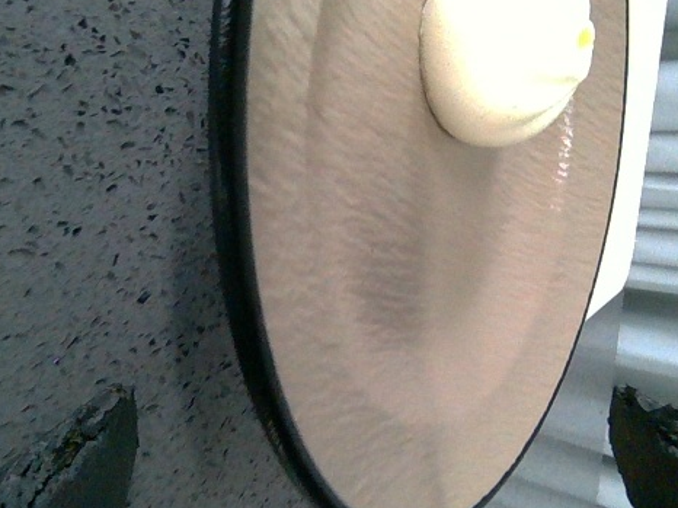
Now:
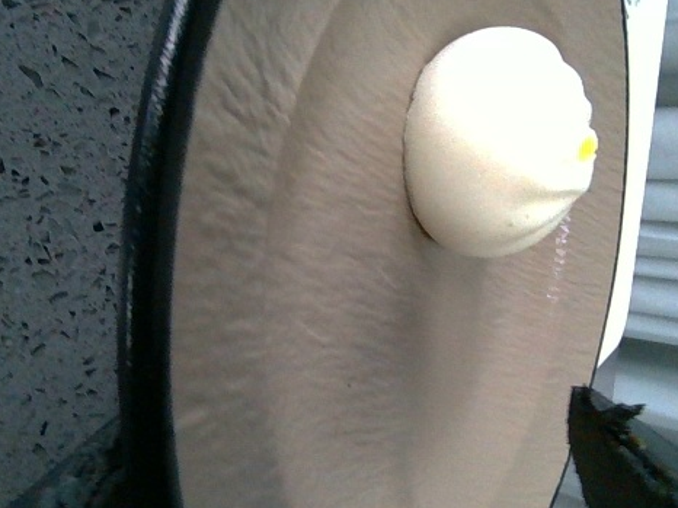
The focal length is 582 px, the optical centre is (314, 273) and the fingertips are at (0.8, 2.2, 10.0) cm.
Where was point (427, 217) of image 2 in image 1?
[440, 108]
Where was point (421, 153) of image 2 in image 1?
[435, 47]
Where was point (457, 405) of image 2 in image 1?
[467, 293]
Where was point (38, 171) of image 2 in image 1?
[112, 31]
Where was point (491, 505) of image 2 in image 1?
[497, 387]
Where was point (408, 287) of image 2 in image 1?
[422, 172]
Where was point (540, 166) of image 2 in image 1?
[541, 54]
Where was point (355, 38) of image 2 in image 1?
out of view
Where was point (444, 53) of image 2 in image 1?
out of view
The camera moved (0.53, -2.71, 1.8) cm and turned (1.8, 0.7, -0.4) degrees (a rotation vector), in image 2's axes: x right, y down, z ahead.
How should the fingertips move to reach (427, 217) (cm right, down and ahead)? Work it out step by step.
In image 1: (440, 108)
Lens distortion: small
Corrected for the turn = (440, 108) rotated by (-1.8, -0.7, 0.4) degrees = (433, 129)
Shift in y = 129 − 217 = -88 px
Pixels from centre = 129 − 273 = -144 px
Depth = (focal length × move down − pixels from centre × move ahead) / shift = (582 × (-2.71) − (-144) × 1.8) / (-88) = (-1577.22 − (-259.2)) / (-88) = -1318.02 / (-88) = 15.0 cm
Right of the camera = (x − centre x) × depth / focal length = (427 − 314) × 15.0 / 582 = 2.9 cm
Down from the camera = (y − centre y) × depth / focal length = (217 − 273) × 15.0 / 582 = -1.4 cm
Offset = (right, down, depth) − fingertips = (2.9, -1.4, 15.0) − (0.8, 2.2, 10.0) = (2.1, -3.6, 5.0) cm
Between the fingers? no
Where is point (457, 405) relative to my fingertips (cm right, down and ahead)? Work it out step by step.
In image 1: (467, 293)
Lens distortion: small
Corrected for the turn = (467, 293) rotated by (-1.8, -0.7, 0.4) degrees = (459, 312)
Shift in y = 312 − 405 = -93 px
Pixels from centre = 312 − 273 = 39 px
Depth = (focal length × move down − pixels from centre × move ahead) / shift = (582 × (-2.71) − 39 × 1.8) / (-93) = (-1577.22 − 70.2) / (-93) = -1647.42 / (-93) = 17.7 cm
Right of the camera = (x − centre x) × depth / focal length = (457 − 314) × 17.7 / 582 = 4.3 cm
Down from the camera = (y − centre y) × depth / focal length = (405 − 273) × 17.7 / 582 = 4.0 cm
Offset = (right, down, depth) − fingertips = (4.3, 4.0, 17.7) − (0.8, 2.2, 10.0) = (3.5, 1.8, 7.7) cm
Between the fingers? no
